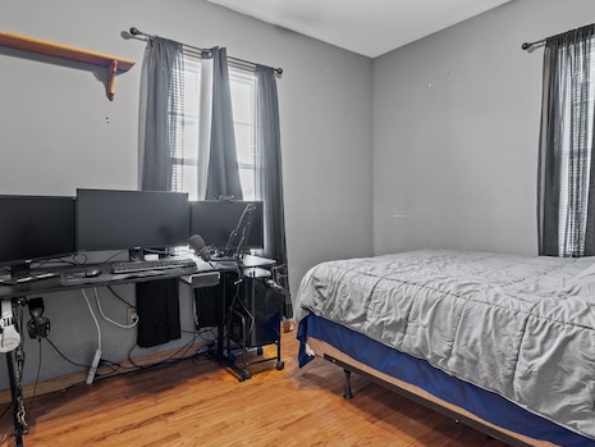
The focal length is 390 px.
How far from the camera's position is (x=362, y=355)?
2.14 metres

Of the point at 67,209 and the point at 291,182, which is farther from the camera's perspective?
the point at 291,182

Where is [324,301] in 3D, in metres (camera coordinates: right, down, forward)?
(0.17, 0.47, 2.37)

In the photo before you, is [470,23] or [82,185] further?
[470,23]

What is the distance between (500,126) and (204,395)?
119 inches

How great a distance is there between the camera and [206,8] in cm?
317

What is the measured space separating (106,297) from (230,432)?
134 cm

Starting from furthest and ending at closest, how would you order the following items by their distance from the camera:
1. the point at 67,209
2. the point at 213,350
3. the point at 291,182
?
1. the point at 291,182
2. the point at 213,350
3. the point at 67,209

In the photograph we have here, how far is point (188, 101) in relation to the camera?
3.14 metres

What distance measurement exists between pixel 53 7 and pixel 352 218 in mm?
2993

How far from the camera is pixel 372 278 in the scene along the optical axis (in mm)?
2150

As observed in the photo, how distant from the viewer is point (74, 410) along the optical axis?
233 centimetres

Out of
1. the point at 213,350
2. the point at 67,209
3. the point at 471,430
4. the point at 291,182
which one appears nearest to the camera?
the point at 471,430

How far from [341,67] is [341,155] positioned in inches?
36.9

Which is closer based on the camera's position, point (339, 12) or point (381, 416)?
point (381, 416)

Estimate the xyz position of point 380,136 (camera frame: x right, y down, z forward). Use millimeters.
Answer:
(942, -976, 4258)

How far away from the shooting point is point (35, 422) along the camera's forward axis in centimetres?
222

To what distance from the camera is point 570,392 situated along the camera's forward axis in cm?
126

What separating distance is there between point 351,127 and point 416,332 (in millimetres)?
2829

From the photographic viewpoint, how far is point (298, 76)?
3.74 metres

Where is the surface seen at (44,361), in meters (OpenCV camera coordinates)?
(-1.55, 0.85, 2.59)

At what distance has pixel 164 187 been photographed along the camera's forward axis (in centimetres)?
289

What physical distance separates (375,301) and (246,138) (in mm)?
2005
